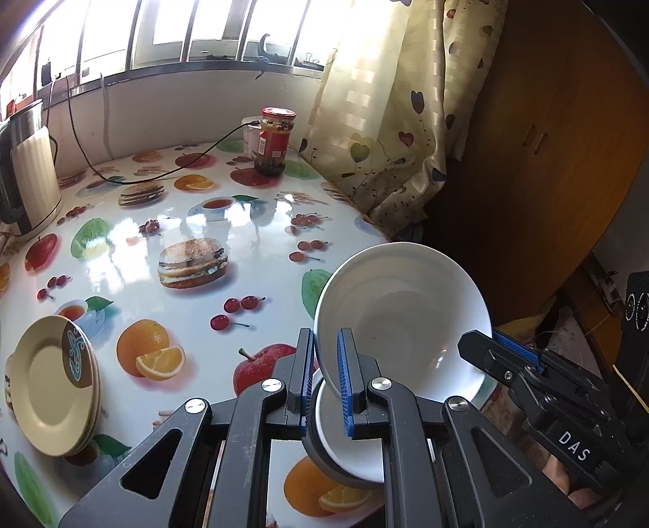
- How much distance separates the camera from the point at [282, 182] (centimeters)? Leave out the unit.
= 47.0
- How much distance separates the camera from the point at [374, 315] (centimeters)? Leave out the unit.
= 15.6
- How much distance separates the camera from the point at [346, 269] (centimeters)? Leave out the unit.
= 14.1
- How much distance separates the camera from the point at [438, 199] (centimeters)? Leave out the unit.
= 95.2
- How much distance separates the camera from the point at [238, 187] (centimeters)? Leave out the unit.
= 42.2
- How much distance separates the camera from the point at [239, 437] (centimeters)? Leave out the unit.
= 5.4
